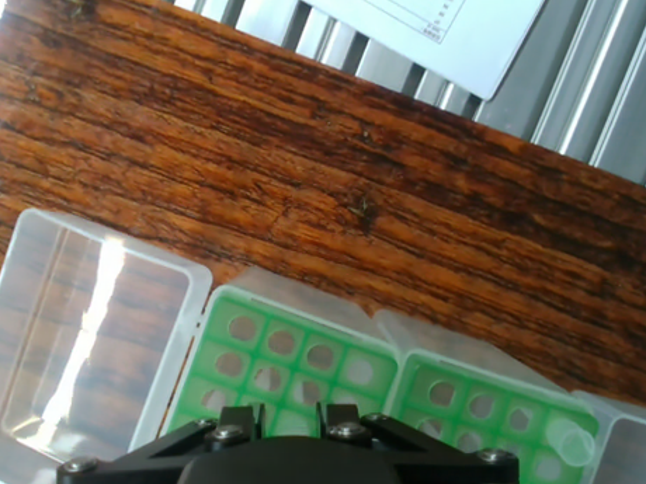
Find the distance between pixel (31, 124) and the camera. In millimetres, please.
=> Approximately 387 mm
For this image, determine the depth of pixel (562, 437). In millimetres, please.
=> Approximately 270 mm
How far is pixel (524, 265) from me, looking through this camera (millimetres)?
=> Approximately 404 mm
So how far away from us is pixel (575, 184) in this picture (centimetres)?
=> Approximately 40.2 cm
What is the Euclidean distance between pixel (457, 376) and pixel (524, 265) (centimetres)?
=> Approximately 15.6 cm
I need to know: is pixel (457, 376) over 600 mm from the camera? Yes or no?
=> No
